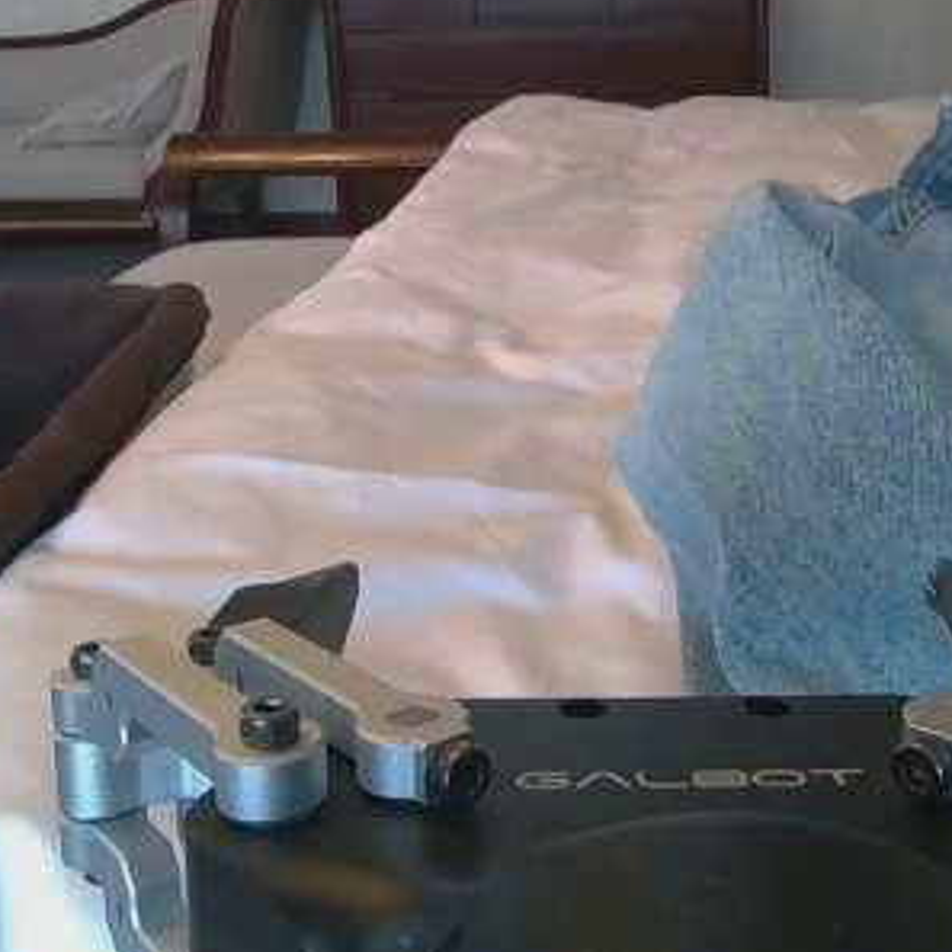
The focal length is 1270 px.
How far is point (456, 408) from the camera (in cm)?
59.4
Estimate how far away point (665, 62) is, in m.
3.251
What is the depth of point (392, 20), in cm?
324.9
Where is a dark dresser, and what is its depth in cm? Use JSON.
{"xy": [443, 27], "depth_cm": 325.0}
